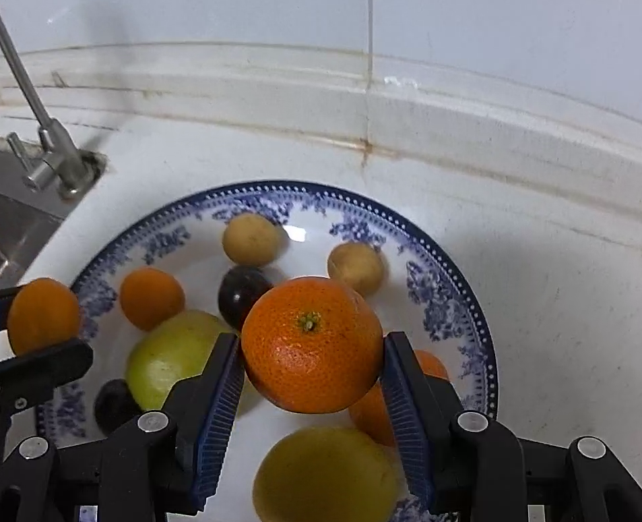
Operator: The bigger orange at pixel 312,343 and the spot at pixel 465,343: which is further from the camera?
Robot: spot at pixel 465,343
Operator: What distance is the spot at pixel 128,227 from the camera at? In m, please. Leave out the unit.
Robot: 0.244
Operator: Which is closer to where the photo was taken from, the spot at pixel 334,481 or the spot at pixel 329,30?
Robot: spot at pixel 334,481
